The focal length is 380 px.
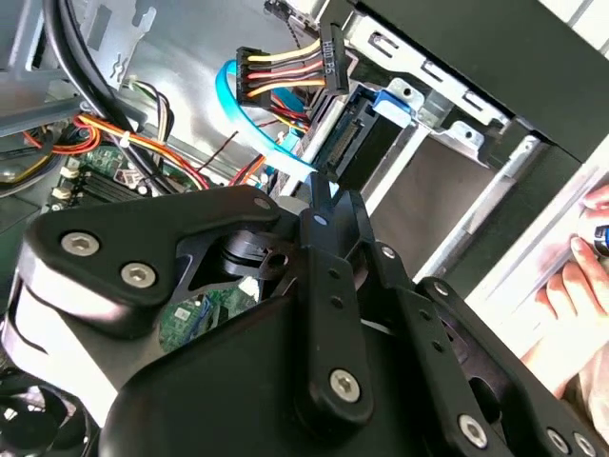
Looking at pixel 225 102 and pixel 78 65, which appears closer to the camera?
pixel 225 102

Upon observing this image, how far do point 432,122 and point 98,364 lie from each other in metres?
0.162

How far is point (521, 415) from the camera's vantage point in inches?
3.23

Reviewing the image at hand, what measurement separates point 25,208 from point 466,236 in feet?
1.159

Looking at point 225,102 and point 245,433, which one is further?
point 225,102

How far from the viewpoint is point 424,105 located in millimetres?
169

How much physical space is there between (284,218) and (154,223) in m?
0.044

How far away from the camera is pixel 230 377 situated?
0.063m

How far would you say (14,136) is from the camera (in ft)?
0.990

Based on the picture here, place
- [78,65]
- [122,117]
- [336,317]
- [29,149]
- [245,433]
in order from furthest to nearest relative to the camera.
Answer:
[29,149]
[122,117]
[78,65]
[336,317]
[245,433]

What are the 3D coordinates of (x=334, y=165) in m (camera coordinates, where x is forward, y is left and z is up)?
(0.183, -0.015, 0.030)

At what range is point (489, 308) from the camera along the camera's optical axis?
41.5 centimetres

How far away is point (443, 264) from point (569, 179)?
6.7 cm

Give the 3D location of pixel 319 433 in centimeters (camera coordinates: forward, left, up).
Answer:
(6.0, -0.3, -3.3)

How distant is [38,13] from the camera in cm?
19.0

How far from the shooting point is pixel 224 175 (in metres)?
0.341

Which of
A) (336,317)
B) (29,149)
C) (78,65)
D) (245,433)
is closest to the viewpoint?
(245,433)

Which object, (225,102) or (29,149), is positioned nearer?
(225,102)

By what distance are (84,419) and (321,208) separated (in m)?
0.349

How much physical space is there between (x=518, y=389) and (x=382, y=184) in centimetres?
11.6

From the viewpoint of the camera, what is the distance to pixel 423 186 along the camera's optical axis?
0.901ft

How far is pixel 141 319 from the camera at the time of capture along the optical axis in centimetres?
6.7

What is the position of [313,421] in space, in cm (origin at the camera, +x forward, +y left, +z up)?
(6.0, -0.2, -3.1)
